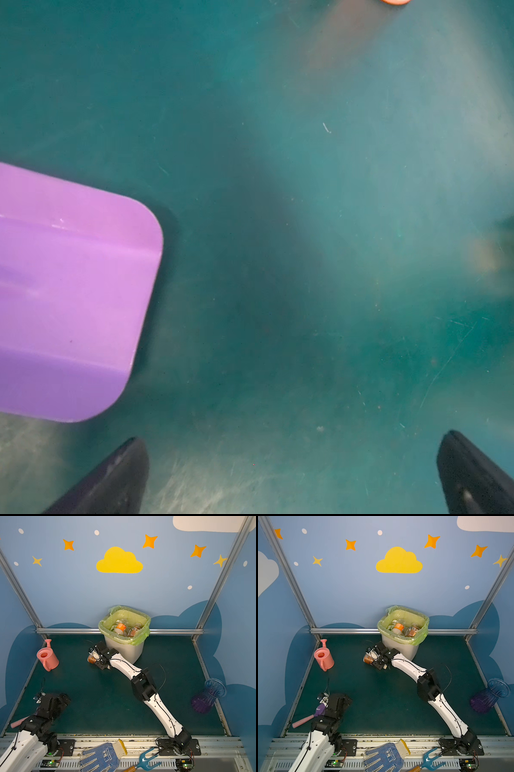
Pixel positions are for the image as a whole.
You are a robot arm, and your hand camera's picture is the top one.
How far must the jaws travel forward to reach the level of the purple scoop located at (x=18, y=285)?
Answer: Roughly 1.2 inches.
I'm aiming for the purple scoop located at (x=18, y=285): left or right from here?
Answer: The purple scoop located at (x=18, y=285)? left.
